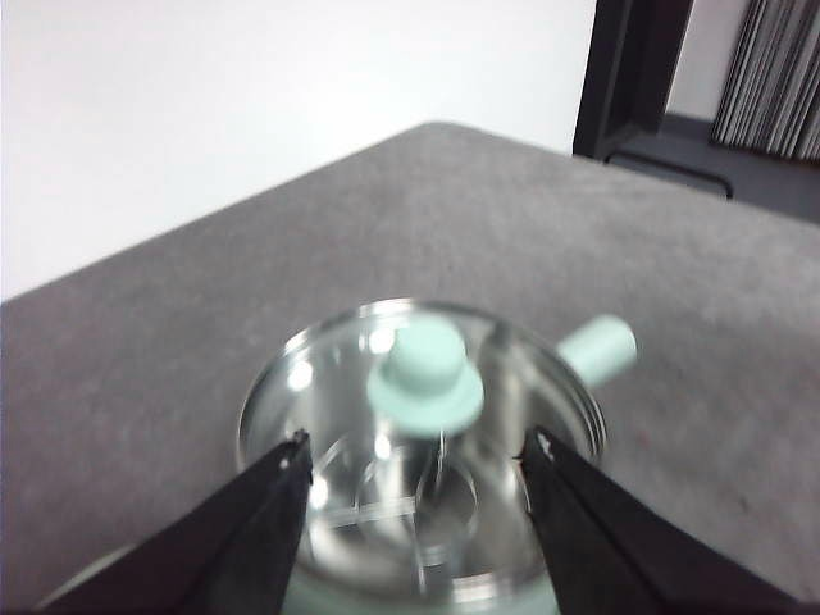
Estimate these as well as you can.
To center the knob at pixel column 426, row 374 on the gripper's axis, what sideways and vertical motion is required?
right by 0.003 meters, then down by 0.036 meters
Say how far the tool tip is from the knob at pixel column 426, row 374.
~0.103 meters
